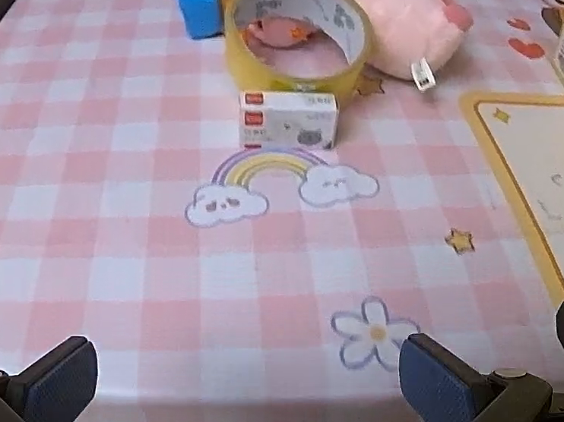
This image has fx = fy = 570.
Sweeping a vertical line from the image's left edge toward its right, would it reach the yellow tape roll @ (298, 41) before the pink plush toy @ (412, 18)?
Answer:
Yes.
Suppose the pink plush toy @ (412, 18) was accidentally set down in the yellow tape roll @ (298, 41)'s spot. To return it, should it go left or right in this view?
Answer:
Right.
